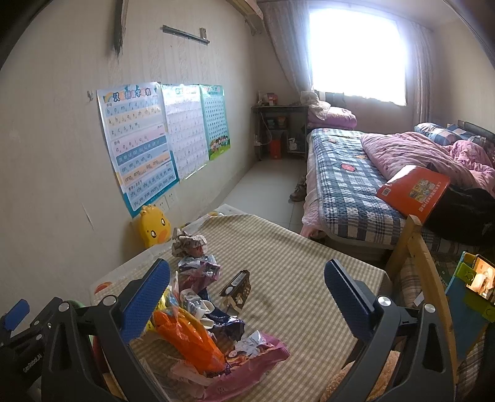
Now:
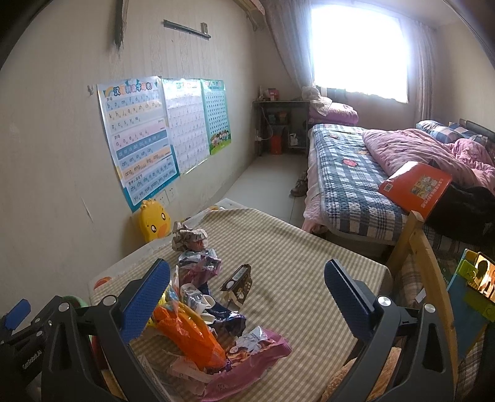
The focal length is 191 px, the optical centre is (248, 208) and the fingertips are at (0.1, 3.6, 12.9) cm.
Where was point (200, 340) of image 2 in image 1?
[199, 344]
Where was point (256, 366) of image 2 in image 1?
[255, 370]
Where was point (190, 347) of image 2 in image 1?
[190, 351]
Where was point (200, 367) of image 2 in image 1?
[200, 370]
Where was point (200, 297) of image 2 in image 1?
[200, 302]
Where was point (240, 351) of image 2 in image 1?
[239, 355]
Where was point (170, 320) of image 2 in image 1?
[170, 324]
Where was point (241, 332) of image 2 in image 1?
[240, 336]
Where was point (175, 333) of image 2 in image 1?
[175, 338]
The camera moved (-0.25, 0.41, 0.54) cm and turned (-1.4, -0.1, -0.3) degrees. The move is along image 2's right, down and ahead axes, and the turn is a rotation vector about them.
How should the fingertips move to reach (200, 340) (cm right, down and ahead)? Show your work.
Match in image 1: (199, 344)
Lens distortion: too large to triangulate
Estimated depth ≈ 17.9 cm
Right of the camera ≈ -5.7 cm
Down from the camera ≈ 15.6 cm
Offset = (right, down, depth) − fingertips = (-5.7, 15.6, 17.9) − (0.1, 3.6, 12.9) = (-5.8, 12.0, 5.0) cm
If I closed now, would that point be between the fingertips? no
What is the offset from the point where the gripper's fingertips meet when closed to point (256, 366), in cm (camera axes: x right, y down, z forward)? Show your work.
Match in image 1: (255, 370)
Lens distortion: too large to triangulate
Estimated depth ≈ 18.9 cm
Right of the camera ≈ 1.0 cm
Down from the camera ≈ 21.2 cm
Offset = (right, down, depth) − fingertips = (1.0, 21.2, 18.9) − (0.1, 3.6, 12.9) = (0.9, 17.6, 6.0) cm
If I closed now, would that point be between the fingertips? no
